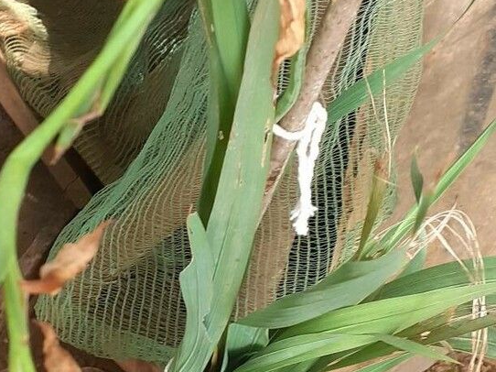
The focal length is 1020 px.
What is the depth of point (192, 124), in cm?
93.3
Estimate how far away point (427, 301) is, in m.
0.698
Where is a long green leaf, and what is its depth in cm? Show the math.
Position in the image: (328, 292)
Edge pixels: (242, 323), (404, 259)
Apparent span = √((404 - 242)² + (323 - 259)²) = 174 px
Real span ≈ 11.5 cm
Distance = focal length × real span / apparent span = 1020 × 11.5 / 174 = 67.4 cm
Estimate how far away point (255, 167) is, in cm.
64.1
